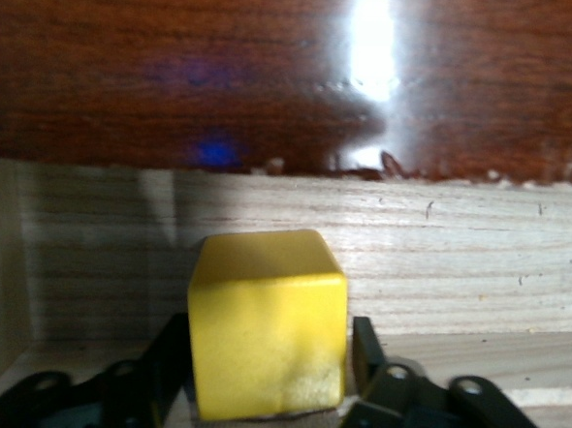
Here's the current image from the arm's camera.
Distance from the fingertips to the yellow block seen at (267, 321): 2.0in.
